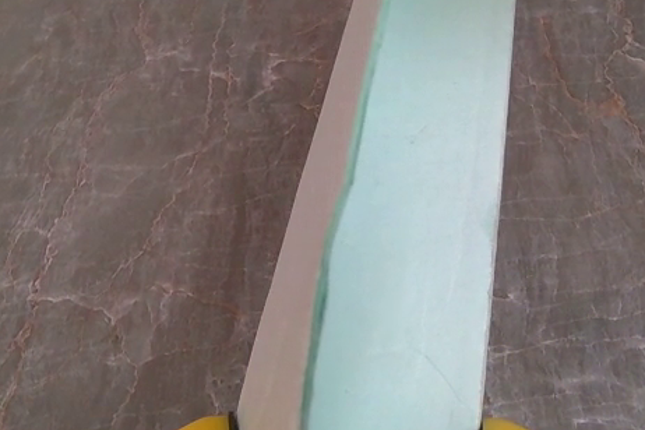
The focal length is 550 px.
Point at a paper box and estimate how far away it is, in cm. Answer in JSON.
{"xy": [359, 413], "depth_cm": 8.7}
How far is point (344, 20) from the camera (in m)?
0.295
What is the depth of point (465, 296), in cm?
9.8
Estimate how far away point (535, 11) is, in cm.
27.8
